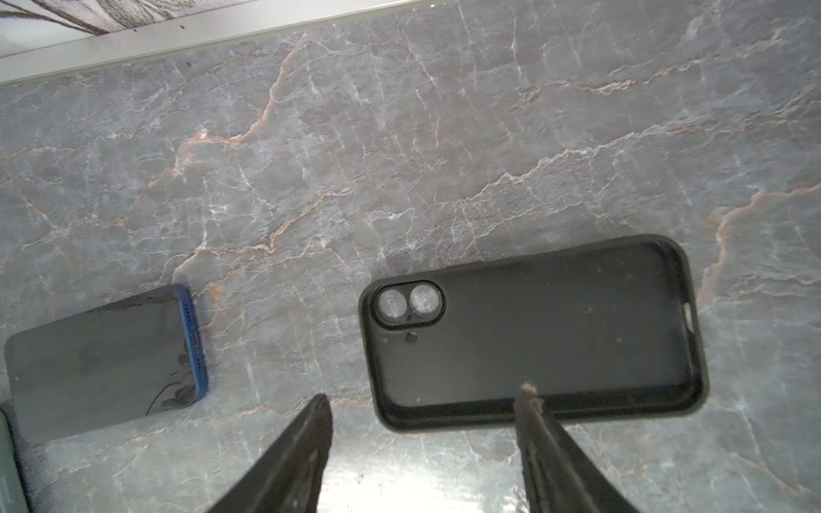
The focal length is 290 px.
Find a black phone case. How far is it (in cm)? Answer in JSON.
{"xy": [580, 321], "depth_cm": 13.6}
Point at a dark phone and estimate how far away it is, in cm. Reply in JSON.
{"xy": [109, 366], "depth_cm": 18.5}
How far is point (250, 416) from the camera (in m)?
0.174
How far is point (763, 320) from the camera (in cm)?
12.6
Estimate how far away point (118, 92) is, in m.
0.197
